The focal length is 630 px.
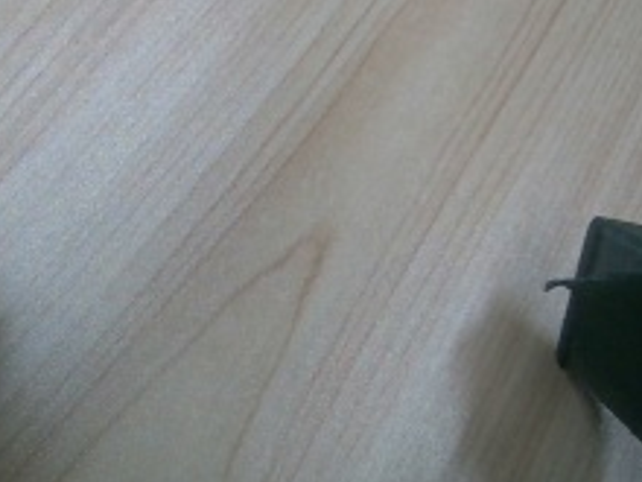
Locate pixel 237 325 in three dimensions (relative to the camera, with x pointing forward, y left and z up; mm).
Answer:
(96, 13, -13)

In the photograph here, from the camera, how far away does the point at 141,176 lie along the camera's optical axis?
103 mm

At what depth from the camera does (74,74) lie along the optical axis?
10.9 centimetres

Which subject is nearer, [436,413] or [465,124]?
[436,413]

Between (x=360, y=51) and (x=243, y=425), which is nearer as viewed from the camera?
(x=243, y=425)

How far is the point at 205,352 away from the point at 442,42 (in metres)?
0.074

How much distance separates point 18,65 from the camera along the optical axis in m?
0.108

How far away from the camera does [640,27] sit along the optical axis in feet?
0.443

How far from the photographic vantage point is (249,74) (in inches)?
4.54

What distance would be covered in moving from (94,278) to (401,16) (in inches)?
3.04

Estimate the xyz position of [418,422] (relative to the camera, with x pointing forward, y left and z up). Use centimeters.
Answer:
(9.5, -1.4, -2.6)

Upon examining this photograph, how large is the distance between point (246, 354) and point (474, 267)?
3.9cm

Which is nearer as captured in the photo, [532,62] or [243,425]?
[243,425]

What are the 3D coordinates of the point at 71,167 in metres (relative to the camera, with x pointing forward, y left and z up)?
(0.102, 0.042, 0.012)

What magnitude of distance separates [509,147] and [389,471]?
2.36 inches

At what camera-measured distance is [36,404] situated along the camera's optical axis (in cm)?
8.5

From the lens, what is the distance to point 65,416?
0.281 feet

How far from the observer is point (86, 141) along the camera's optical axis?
0.341 feet

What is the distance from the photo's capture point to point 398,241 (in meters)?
0.107

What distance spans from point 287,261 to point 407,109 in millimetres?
37
